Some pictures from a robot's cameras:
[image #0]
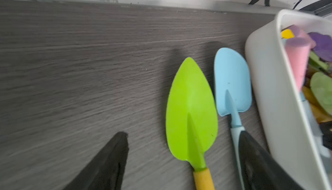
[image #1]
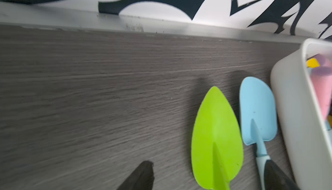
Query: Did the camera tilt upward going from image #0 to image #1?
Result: yes
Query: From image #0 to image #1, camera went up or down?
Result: up
